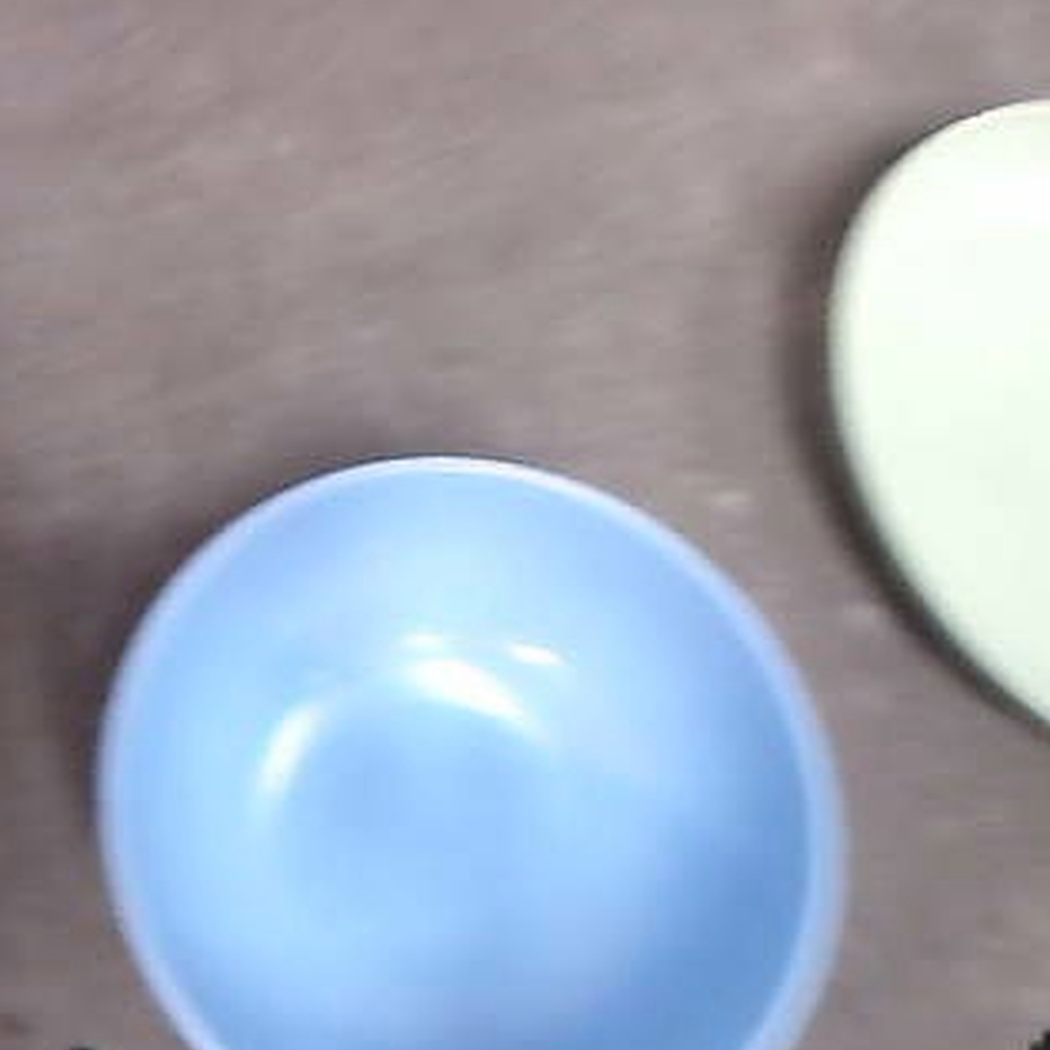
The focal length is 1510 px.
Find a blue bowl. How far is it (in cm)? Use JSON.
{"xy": [471, 788], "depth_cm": 32.3}
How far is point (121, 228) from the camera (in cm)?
34.5
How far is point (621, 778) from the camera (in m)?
0.33
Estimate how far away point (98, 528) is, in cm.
32.3
